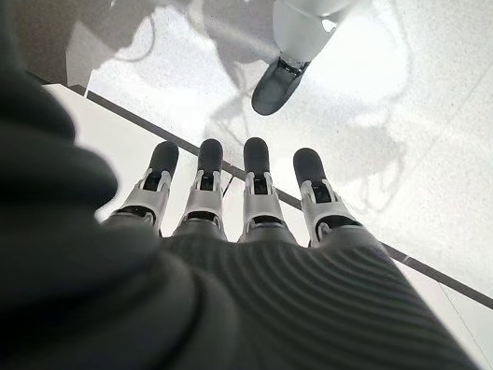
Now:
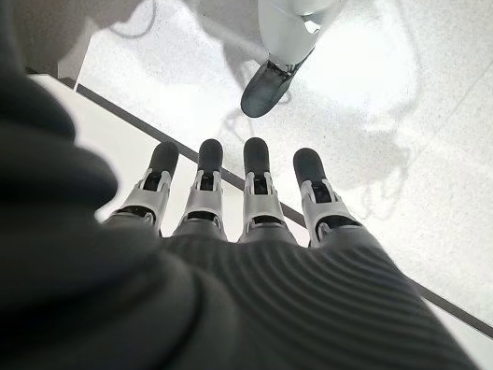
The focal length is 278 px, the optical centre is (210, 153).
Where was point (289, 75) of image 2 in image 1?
[300, 71]
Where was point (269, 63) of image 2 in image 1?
[280, 61]
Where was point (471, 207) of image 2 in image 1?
[488, 194]
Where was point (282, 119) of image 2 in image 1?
[294, 115]
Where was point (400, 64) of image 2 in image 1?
[410, 54]
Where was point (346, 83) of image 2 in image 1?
[358, 76]
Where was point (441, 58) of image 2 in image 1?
[451, 47]
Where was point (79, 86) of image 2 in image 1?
[90, 93]
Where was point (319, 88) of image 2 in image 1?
[331, 82]
